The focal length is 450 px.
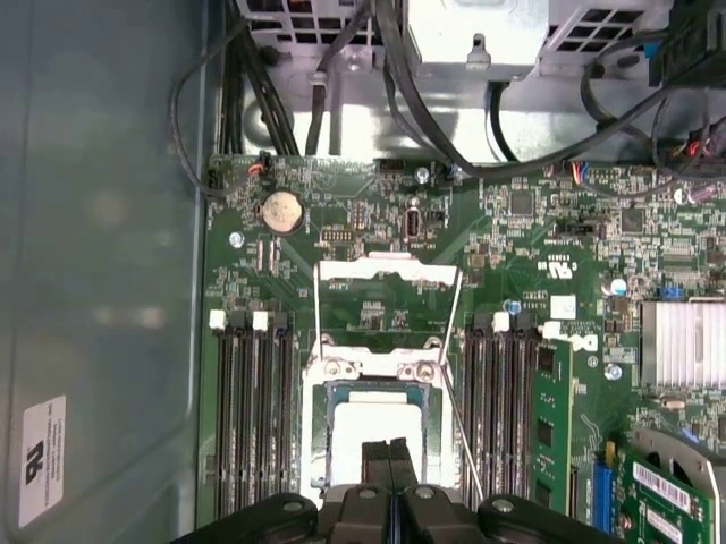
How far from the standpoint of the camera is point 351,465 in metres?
0.219

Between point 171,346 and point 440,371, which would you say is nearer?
point 171,346

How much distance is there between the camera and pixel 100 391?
14.4 cm

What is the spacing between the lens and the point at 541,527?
3.63 inches

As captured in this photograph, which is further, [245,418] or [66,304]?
[245,418]

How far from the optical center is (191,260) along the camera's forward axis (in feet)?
0.725

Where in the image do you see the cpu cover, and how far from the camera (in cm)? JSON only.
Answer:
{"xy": [387, 268], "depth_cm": 23.0}

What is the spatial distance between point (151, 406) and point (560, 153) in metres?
0.221

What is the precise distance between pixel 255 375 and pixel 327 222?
8.6cm

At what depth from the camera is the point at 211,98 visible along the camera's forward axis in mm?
238

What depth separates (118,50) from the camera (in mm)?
149

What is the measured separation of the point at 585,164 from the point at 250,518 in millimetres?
207

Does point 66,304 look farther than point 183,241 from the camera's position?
No

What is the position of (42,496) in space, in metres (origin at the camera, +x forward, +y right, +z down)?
(0.119, -0.085, 0.059)

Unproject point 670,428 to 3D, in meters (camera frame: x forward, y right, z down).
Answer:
(0.229, 0.159, 0.078)

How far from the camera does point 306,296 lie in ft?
0.757

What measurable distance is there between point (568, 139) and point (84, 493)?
26.9 cm

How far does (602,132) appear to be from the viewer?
218 mm
